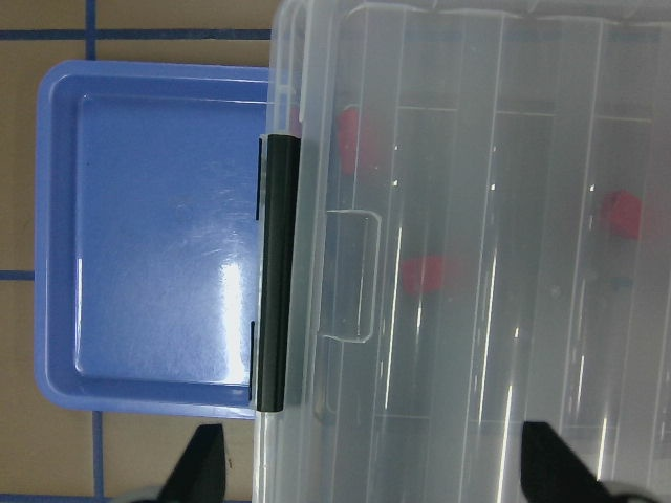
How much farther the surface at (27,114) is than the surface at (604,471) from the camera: 6 in.
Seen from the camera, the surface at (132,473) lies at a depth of 20 in.
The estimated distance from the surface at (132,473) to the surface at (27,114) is 15 in.
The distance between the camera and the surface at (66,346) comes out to 19 in.
